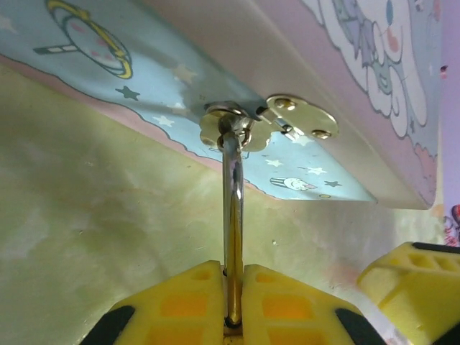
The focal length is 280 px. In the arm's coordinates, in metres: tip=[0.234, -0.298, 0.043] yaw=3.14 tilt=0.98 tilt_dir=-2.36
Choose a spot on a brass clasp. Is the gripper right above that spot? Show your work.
Brass clasp: at (302, 118)
Where the gripper would land: (180, 250)
Error right in the picture: about -0.015 m (as if seen from straight overhead; perspective puts the point's pixel right of the landing spot)
Error up in the picture: about 0.038 m
Picture right, in the arm's axes = (cos(yaw), sin(yaw)) = (cos(3.14), sin(3.14)) = (-1.000, 0.002)
Picture up, in the arm's axes = (-sin(yaw), cos(yaw)) = (-0.002, -1.000)
Move = error right * picture right + error up * picture up = -0.015 * (-1.000, 0.002) + 0.038 * (-0.002, -1.000) = (0.015, -0.038) m
New position = tip + move = (0.234, -0.298) + (0.015, -0.038) = (0.249, -0.336) m
Length of the move = sqrt(0.015^2 + (-0.038)^2) = 0.041 m
Lined up (within 0.02 m)? 0.041 >= 0.02, so no
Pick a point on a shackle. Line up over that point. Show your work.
Shackle: at (231, 208)
Where the gripper would land: (180, 250)
Error right in the picture: about -0.017 m (as if seen from straight overhead; perspective puts the point's pixel right of the landing spot)
Error up in the picture: about 0.018 m
Picture right, in the arm's axes = (cos(yaw), sin(yaw)) = (cos(3.14), sin(3.14)) = (-1.000, 0.002)
Picture up, in the arm's axes = (-sin(yaw), cos(yaw)) = (-0.002, -1.000)
Move = error right * picture right + error up * picture up = -0.017 * (-1.000, 0.002) + 0.018 * (-0.002, -1.000) = (0.017, -0.018) m
New position = tip + move = (0.234, -0.298) + (0.017, -0.018) = (0.251, -0.316) m
Length of the move = sqrt(0.017^2 + (-0.018)^2) = 0.025 m
Lined up already (within 0.02 m)? 0.025 >= 0.02, so no
